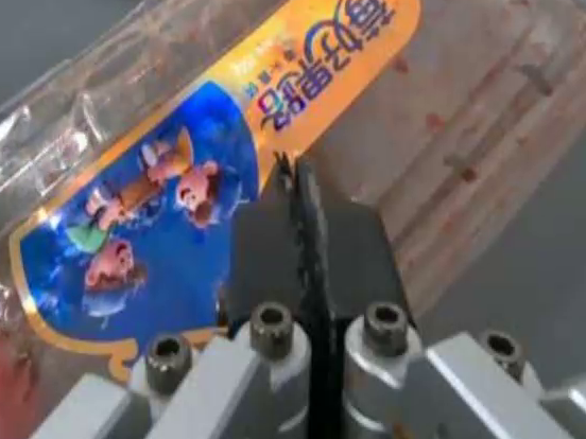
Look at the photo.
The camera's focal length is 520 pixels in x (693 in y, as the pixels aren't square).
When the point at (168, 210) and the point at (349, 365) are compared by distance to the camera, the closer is the point at (349, 365).
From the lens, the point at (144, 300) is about 12.8 centimetres away.
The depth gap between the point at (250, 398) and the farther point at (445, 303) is 6.1 centimetres.
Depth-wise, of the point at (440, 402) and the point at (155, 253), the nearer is the point at (440, 402).
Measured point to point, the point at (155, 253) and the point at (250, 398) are 6.5 centimetres apart.
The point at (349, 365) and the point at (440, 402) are 1.7 centimetres apart.
